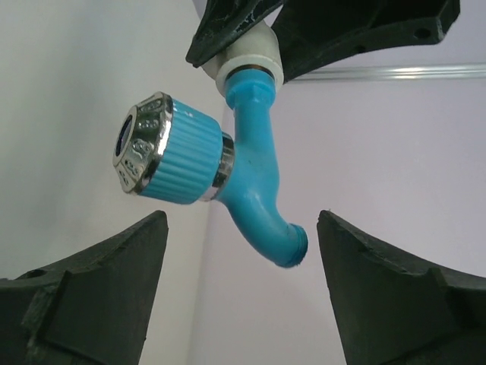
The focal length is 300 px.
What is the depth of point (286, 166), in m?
0.861
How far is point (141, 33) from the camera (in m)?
0.479
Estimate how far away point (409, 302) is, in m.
0.068
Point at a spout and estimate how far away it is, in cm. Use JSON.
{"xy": [250, 189], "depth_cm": 12.0}
